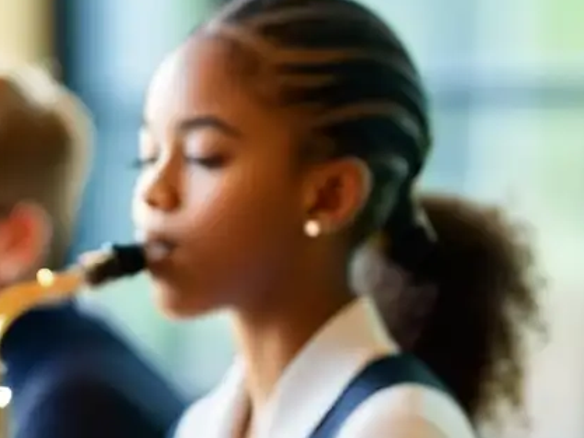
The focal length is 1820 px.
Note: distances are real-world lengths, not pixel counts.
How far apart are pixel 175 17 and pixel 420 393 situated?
2.92m

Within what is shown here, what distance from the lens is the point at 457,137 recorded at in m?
3.56

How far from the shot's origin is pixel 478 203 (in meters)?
1.75

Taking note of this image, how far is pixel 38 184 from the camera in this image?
2220 millimetres

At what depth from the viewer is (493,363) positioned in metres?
1.73

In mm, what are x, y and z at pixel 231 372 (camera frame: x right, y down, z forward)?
(-57, 145, 1724)

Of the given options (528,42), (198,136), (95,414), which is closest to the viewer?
(198,136)

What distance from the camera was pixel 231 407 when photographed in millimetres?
1677

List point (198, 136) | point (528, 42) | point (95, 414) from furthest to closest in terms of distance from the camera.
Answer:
point (528, 42)
point (95, 414)
point (198, 136)

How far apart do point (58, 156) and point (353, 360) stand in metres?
0.81

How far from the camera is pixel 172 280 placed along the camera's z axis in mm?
1549

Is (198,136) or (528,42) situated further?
(528,42)

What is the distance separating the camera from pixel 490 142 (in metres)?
3.50

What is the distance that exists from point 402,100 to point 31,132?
0.76 m

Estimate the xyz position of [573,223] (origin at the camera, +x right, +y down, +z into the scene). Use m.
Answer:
(0.51, 0.01, 3.30)

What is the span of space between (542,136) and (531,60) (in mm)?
161

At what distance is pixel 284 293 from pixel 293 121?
15 centimetres

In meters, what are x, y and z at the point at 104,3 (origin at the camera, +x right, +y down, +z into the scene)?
(-0.44, -0.51, 4.39)

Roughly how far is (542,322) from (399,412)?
32 centimetres

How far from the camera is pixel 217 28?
1.58 metres

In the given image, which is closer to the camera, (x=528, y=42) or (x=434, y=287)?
(x=434, y=287)

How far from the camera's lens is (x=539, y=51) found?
135 inches

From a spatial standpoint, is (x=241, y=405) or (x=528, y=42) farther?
(x=528, y=42)
